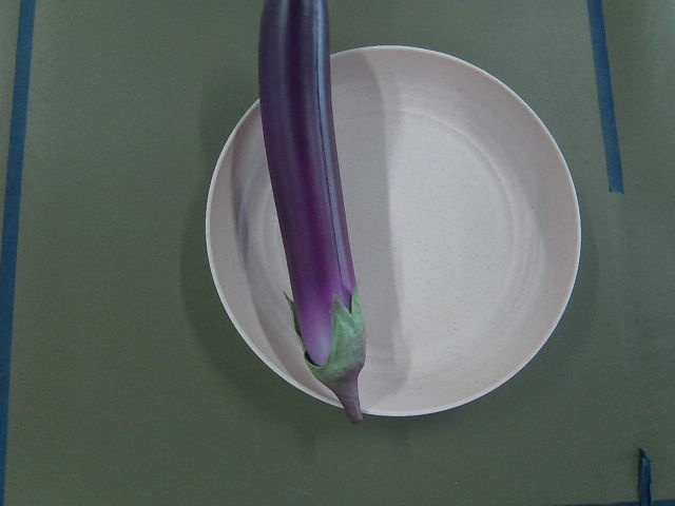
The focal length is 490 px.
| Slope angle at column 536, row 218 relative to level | 29° |
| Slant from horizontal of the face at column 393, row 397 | 45° |
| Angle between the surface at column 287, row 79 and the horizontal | 9° |
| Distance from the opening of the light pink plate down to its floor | 0.025 m |
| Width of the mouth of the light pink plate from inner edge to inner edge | 0.219 m |
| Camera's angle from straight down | 8° |
